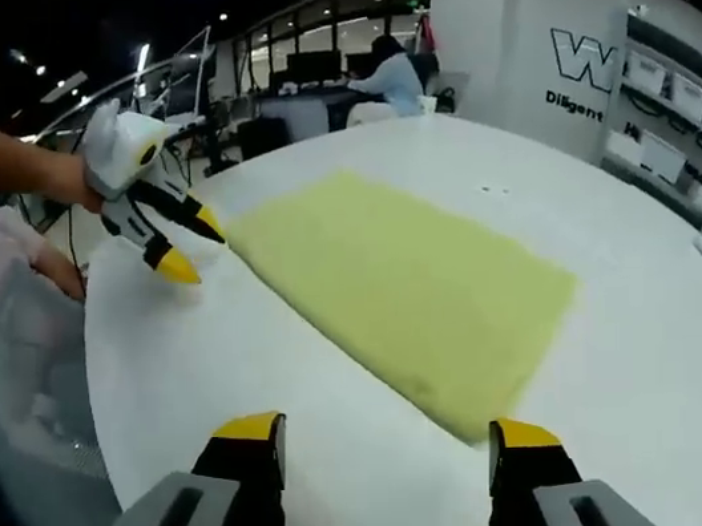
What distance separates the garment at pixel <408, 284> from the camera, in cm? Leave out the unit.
24.6
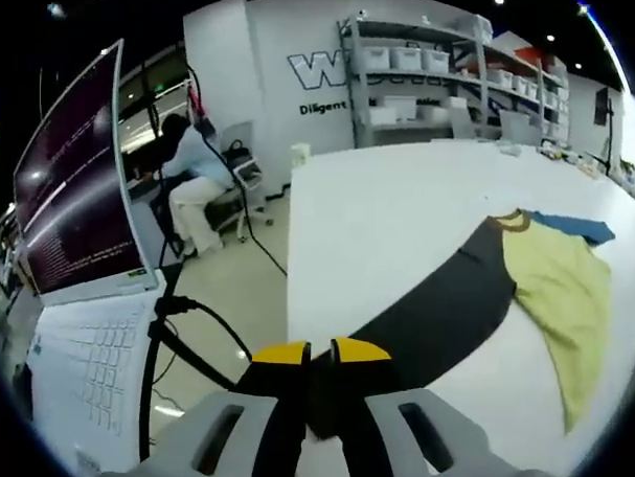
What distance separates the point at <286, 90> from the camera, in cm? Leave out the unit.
203.6
